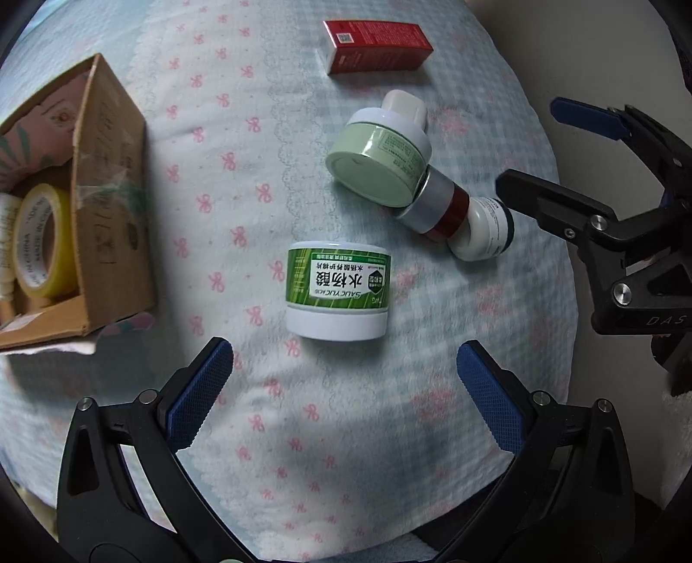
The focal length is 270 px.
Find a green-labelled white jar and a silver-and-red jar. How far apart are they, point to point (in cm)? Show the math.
Green-labelled white jar: pixel (337, 297), depth ≈ 14.5 cm
Silver-and-red jar: pixel (437, 208), depth ≈ 18.2 cm
Offset in the image plane ≈ 9.1 cm
Depth offset = 18.2 - 14.5 = 3.7 cm
Distance = √(offset in the image plane² + depth offset²) = √(9.1² + 3.7²) = 9.8 cm
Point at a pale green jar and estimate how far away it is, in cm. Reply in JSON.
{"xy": [381, 154], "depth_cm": 15.2}
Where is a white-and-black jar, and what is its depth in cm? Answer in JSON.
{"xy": [485, 230], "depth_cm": 18.8}
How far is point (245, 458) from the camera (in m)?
0.176
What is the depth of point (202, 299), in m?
0.178
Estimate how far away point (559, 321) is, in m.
0.283
